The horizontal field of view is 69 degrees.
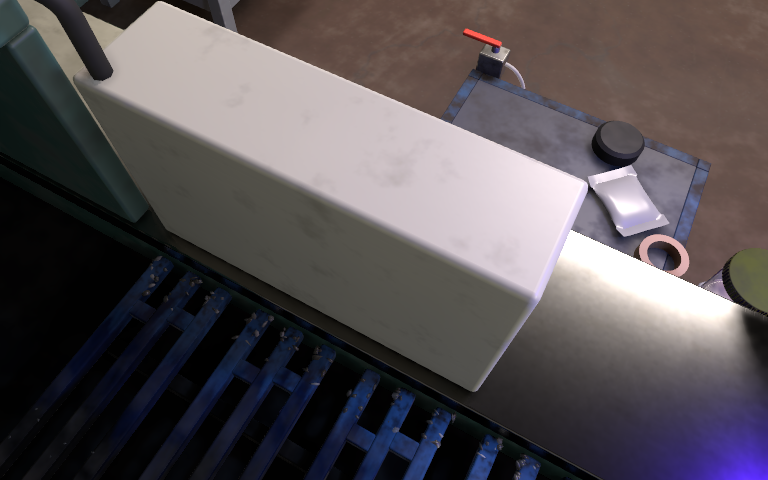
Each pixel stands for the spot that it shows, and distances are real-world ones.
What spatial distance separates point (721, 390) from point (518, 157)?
334mm

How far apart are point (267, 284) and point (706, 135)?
157.7cm

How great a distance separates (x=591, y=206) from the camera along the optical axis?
3.051 ft

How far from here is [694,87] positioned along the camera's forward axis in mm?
1754

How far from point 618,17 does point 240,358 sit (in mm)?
1864

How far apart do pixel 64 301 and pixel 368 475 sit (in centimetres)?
40.6

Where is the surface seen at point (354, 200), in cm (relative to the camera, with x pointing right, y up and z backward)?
(-1.9, 2.5, -35.4)

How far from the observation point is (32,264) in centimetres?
66.4

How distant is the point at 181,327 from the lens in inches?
22.29

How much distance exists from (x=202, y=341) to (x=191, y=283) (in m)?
0.076

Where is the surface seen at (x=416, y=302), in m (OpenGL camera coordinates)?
(0.024, -0.046, -0.409)

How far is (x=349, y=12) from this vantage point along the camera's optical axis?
1881mm

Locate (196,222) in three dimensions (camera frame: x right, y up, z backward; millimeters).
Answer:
(-173, 16, -516)

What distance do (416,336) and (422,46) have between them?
1.523m

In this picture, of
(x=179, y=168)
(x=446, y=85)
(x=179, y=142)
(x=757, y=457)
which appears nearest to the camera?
(x=179, y=142)

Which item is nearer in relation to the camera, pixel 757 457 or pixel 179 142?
pixel 179 142

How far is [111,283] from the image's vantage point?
65.5cm

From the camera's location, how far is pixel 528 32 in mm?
1856

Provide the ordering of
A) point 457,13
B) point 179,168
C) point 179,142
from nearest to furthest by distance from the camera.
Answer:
point 179,142 → point 179,168 → point 457,13

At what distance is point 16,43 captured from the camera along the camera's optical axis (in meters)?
0.388

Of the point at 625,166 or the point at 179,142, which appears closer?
the point at 179,142

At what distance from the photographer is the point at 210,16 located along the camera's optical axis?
1855 mm
